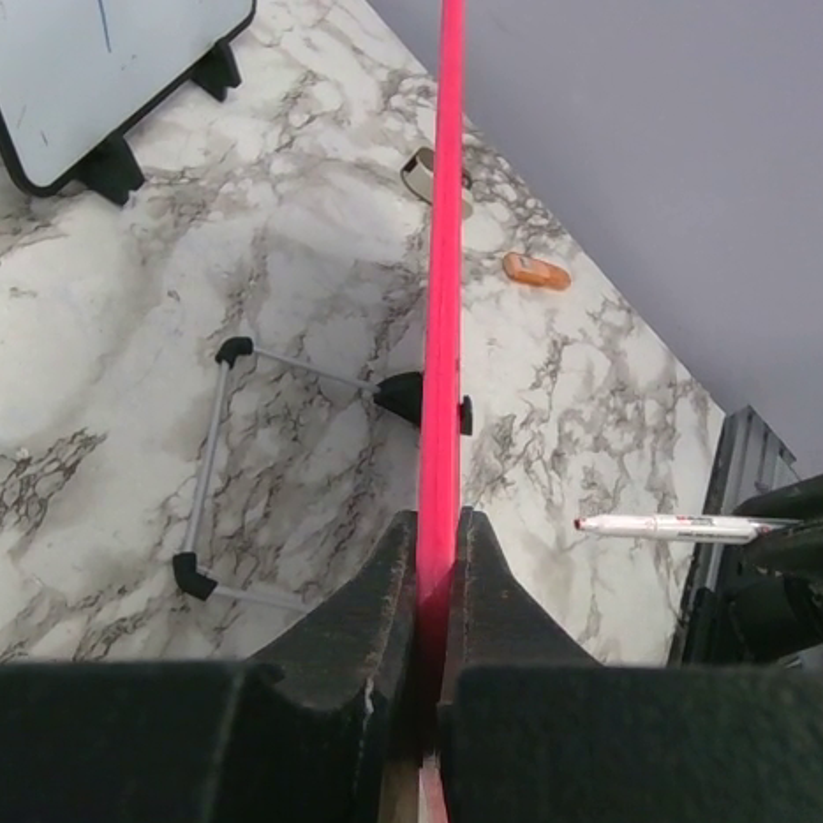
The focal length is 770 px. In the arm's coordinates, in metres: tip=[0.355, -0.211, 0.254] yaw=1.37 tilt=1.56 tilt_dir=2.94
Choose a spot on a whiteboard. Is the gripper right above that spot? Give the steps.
Whiteboard: at (69, 60)
Where the gripper would land: (79, 785)
Gap right in the picture ≈ -0.125 m
Gap up in the picture ≈ 0.306 m
Picture right, in the arm's axes = (cos(yaw), sin(yaw)) = (cos(1.37), sin(1.37)) = (0.199, 0.980)
Picture up, in the arm's axes = (-sin(yaw), cos(yaw)) = (-0.980, 0.199)
Move = gap right · picture right + gap up · picture up = -0.125 · (0.199, 0.980) + 0.306 · (-0.980, 0.199) = (-0.325, -0.062) m
Target = tip + move = (0.355, -0.211) + (-0.325, -0.062) = (0.030, -0.273) m
Distance to move = √((-0.325)² + (-0.062)²) = 0.331 m
Lined up (within 0.02 m)? 0.331 ≥ 0.02, so no
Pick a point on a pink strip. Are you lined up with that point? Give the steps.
Pink strip: at (443, 510)
Where the gripper would land: (79, 785)
Gap right in the picture ≈ -0.014 m, ignoring height (the point only appears right of the landing spot because of the viewpoint)
Gap up in the picture ≈ -0.012 m, ignoring height (the point only appears above the landing spot because of the viewpoint)
Picture right, in the arm's axes = (cos(yaw), sin(yaw)) = (cos(1.37), sin(1.37)) = (0.199, 0.980)
Picture up, in the arm's axes = (-sin(yaw), cos(yaw)) = (-0.980, 0.199)
Move = gap right · picture right + gap up · picture up = -0.014 · (0.199, 0.980) + (-0.012) · (-0.980, 0.199) = (0.009, -0.016) m
Target = tip + move = (0.355, -0.211) + (0.009, -0.016) = (0.364, -0.227) m
Distance to move = √(0.009² + (-0.016)²) = 0.018 m
Lined up (within 0.02 m)? 0.018 < 0.02, so yes
